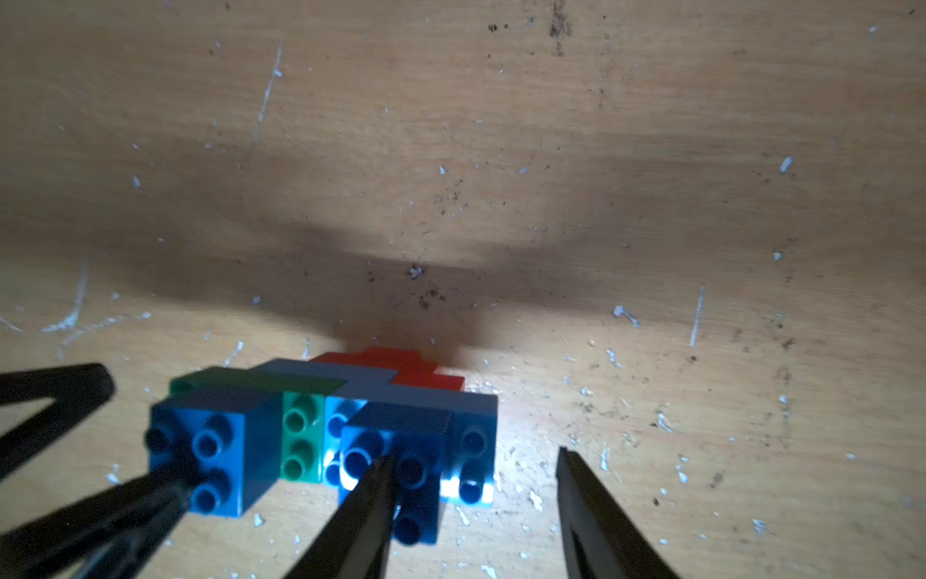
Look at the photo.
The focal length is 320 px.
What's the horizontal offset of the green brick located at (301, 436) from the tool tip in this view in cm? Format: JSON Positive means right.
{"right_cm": -5.8}
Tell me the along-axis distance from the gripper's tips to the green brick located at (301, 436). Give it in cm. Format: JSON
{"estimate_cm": 1.6}
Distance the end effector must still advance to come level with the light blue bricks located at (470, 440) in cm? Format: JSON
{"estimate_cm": 1.1}
